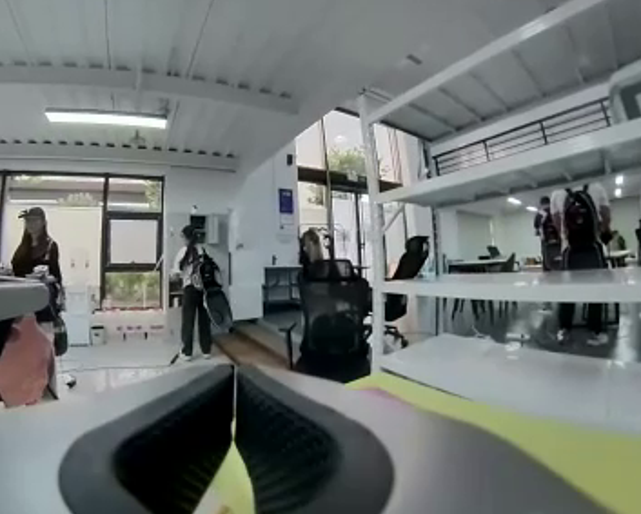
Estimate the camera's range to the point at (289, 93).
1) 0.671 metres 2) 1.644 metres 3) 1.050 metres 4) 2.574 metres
4
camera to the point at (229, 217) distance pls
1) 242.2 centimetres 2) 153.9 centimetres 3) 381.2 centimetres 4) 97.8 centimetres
3
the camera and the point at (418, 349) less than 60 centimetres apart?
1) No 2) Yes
1
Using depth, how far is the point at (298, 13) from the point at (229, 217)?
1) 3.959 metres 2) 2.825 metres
2
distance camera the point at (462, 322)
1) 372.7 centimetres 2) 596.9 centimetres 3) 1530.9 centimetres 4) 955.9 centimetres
1
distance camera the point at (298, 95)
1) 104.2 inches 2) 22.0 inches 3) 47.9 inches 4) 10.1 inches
1
